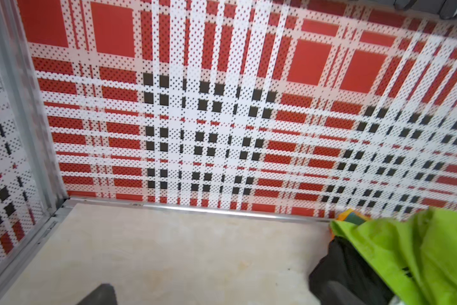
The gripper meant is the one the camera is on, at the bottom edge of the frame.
Right now, the cloth located at (x=445, y=258) is 0.39m from the gripper tips.
